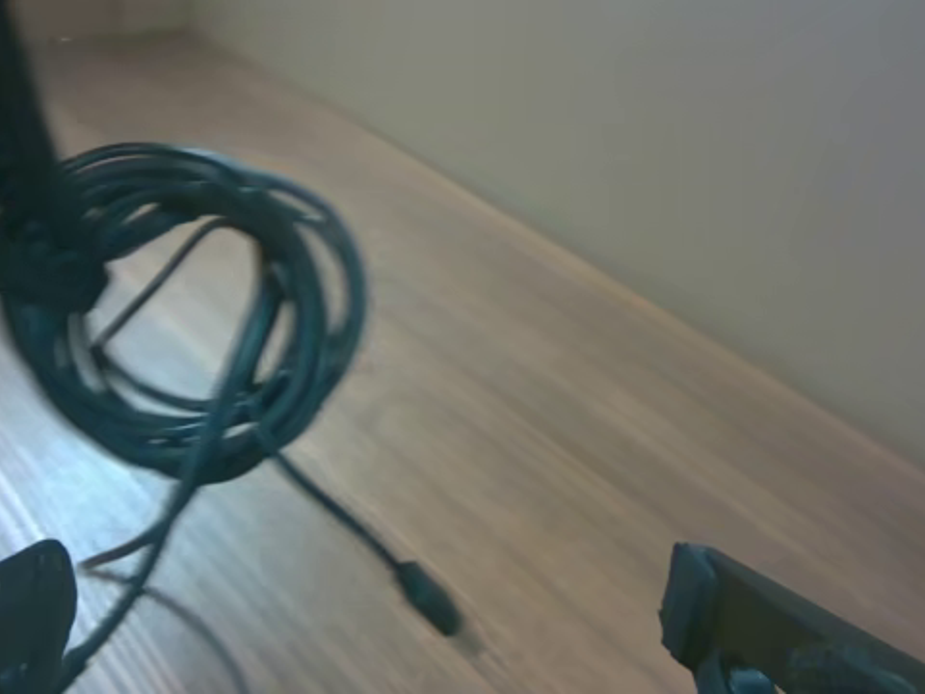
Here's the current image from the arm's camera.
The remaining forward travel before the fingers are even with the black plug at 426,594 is 7.2 inches.
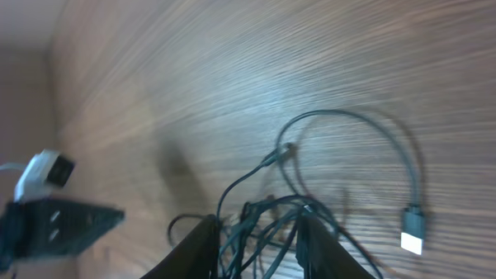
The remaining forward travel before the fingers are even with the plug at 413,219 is 2.8 inches.
